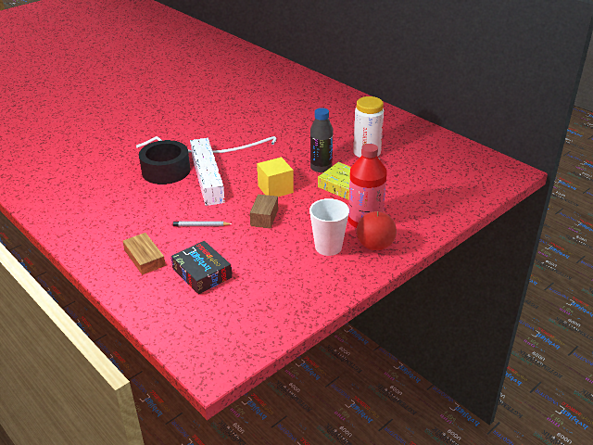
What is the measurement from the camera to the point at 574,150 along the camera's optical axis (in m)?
3.221

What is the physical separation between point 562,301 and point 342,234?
1454 mm

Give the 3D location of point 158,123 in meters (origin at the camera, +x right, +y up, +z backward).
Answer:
(-0.337, 0.241, -1.689)

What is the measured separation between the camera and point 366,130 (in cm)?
149.4

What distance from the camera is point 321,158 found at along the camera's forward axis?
4.860 feet

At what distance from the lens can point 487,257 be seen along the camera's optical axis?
172.5cm

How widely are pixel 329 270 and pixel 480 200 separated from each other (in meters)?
0.382

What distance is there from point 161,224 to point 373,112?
50.5cm

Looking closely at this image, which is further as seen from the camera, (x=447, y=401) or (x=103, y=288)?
(x=447, y=401)

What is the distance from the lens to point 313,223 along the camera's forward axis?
4.070 ft

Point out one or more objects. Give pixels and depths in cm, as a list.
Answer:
- bottle (366, 184): 127.4 cm
- block (275, 177): 139.9 cm

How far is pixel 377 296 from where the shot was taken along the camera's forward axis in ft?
3.960

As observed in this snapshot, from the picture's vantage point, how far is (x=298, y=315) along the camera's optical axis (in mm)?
1150

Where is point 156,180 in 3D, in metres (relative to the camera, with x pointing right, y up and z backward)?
(-0.298, 0.090, -1.467)

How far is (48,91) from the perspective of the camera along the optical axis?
1.840 meters

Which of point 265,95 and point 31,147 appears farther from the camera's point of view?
point 265,95

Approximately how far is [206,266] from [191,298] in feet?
0.204

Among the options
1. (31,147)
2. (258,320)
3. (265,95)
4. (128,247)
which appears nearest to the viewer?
(258,320)
